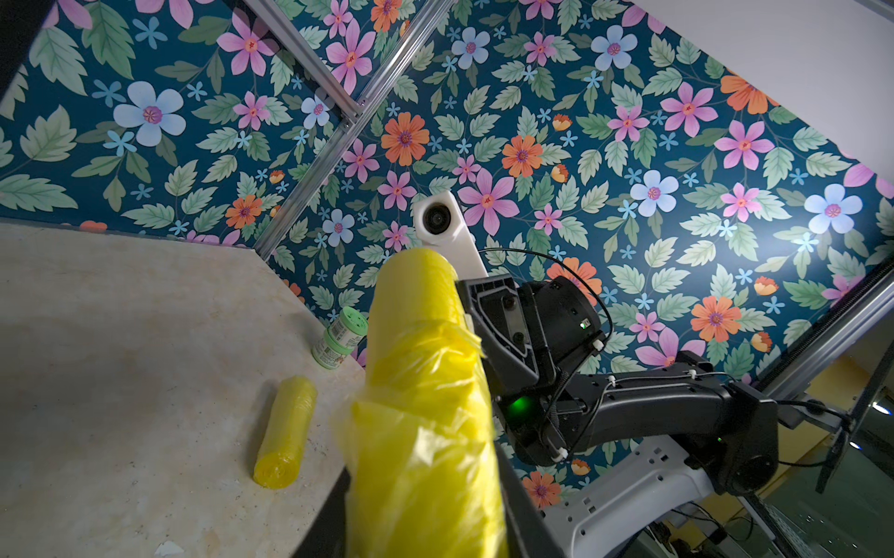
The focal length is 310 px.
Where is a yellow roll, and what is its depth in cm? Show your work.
Location: (277, 466)
Edge pixels: (266, 427), (306, 437)
Size in the image = √((306 − 266)² + (437 − 427)²) = 41 px
Real size ≈ 5.0 cm
Distance = focal length × real size ÷ size in the image = 310 × 5.0 ÷ 41 = 37.8 cm
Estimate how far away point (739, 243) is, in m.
0.63
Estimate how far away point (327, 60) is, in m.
0.60
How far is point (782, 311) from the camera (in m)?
0.62
